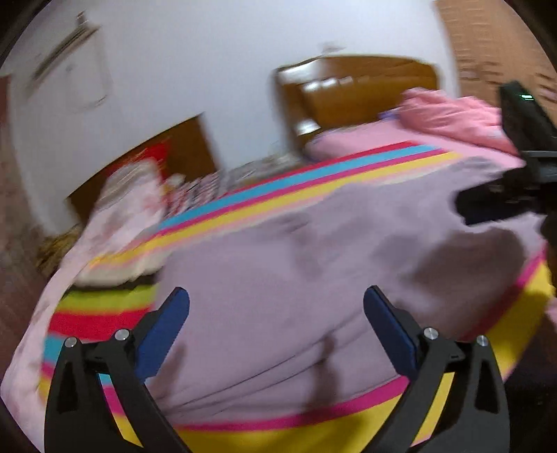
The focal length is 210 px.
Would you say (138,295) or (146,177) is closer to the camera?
(138,295)

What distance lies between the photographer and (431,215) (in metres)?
0.239

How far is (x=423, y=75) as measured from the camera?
1252 millimetres

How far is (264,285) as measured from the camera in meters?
0.221

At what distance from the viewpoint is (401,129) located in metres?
1.038

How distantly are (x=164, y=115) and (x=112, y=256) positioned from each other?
1.242 metres

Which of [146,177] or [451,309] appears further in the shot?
[146,177]

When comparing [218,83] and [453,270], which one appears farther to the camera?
[218,83]

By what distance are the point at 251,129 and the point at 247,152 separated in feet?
0.575

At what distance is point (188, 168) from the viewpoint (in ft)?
4.682

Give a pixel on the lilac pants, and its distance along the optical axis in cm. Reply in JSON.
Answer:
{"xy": [313, 278], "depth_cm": 21.8}

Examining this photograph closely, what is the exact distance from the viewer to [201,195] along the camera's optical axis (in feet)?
3.838

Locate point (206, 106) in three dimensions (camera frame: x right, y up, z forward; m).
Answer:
(-0.488, 0.859, 1.272)

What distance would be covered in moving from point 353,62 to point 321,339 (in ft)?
5.933

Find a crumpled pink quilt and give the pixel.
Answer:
(449, 115)

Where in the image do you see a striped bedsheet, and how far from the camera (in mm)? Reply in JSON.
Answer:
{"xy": [243, 206], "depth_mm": 441}

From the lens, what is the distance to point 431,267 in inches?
7.11

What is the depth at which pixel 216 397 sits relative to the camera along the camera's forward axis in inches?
5.16

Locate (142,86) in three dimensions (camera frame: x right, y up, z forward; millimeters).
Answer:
(-964, 1025, 1060)

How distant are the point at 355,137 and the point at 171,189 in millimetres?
1140
